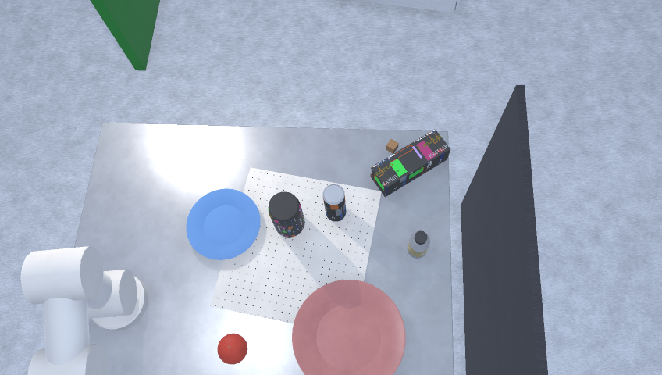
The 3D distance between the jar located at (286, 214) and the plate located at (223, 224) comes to 0.22 m.
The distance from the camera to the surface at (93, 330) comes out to 1.41 m.
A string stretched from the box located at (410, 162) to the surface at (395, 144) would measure 0.09 m.
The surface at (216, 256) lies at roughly 1.45 m from the camera.
